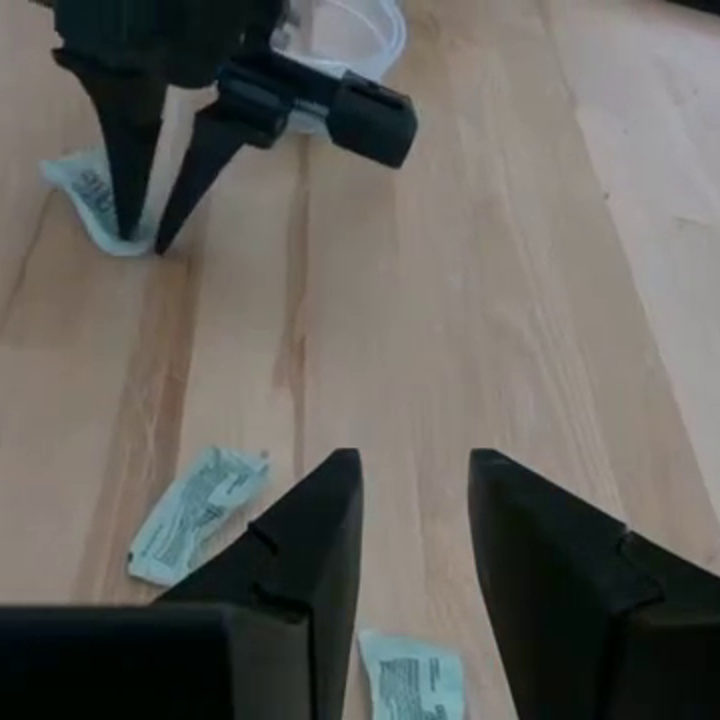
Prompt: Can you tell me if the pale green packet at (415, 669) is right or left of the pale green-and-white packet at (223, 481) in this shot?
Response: right

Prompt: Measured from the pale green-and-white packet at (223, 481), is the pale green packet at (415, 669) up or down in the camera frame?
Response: down

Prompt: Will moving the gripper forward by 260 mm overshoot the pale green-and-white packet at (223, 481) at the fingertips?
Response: yes

